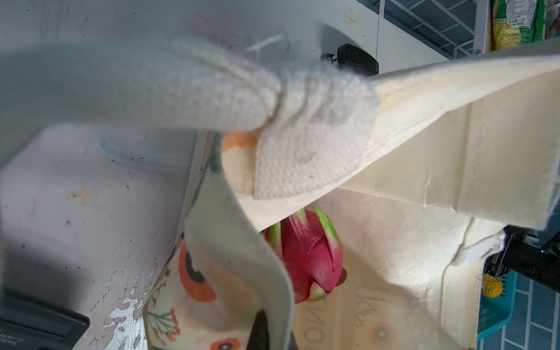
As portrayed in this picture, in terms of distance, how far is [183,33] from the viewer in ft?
0.915

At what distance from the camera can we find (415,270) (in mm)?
242

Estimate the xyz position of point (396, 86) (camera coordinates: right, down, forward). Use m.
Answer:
(0.033, -0.024, 0.068)

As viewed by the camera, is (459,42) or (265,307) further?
(459,42)

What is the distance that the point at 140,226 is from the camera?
0.259m

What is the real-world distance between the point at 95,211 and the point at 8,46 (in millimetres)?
158

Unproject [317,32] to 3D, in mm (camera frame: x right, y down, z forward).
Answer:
(60, -217, 385)

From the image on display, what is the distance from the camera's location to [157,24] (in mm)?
264

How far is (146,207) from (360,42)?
44.2cm

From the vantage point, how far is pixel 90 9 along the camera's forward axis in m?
0.232

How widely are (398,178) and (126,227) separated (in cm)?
27.3

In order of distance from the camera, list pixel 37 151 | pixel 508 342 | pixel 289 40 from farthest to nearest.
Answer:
pixel 508 342 > pixel 289 40 > pixel 37 151

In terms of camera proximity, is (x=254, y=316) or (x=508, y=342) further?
(x=508, y=342)

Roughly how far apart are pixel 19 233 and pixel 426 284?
0.405m

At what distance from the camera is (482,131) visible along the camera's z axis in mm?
111

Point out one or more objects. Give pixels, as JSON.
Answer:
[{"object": "dragon fruit", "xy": [308, 258]}]

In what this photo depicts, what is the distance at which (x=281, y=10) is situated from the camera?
34.9 cm

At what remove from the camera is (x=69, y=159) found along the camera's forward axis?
0.225 metres
